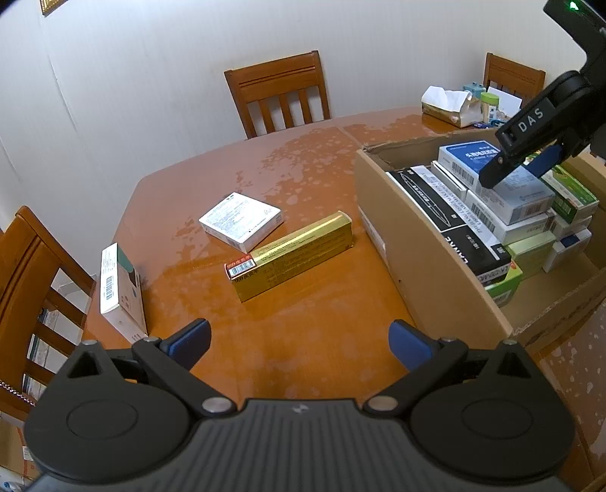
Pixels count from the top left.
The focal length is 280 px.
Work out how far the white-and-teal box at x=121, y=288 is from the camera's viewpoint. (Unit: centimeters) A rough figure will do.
25 centimeters.

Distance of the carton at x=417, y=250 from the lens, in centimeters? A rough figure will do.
18 centimeters.

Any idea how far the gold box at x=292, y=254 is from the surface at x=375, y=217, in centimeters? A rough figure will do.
9 centimeters.

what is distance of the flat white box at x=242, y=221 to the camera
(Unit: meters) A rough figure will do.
0.35 meters.

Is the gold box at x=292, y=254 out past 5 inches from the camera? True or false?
True.

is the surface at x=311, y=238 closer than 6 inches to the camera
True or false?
False.

